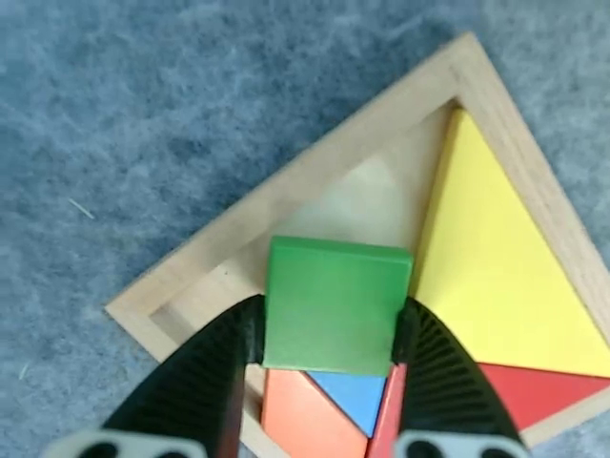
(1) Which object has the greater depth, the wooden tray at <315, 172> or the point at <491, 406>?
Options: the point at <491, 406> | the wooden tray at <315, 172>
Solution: the wooden tray at <315, 172>
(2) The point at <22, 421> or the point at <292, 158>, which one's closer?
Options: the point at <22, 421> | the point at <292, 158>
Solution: the point at <292, 158>
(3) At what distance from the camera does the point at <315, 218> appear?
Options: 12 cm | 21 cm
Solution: 12 cm
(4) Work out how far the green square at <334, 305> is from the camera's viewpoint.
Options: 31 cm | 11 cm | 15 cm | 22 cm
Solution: 11 cm
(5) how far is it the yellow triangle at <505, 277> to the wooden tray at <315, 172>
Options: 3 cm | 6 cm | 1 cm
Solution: 6 cm
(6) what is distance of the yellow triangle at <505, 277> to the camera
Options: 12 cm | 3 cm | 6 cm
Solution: 12 cm
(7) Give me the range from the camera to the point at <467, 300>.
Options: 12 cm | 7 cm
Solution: 12 cm
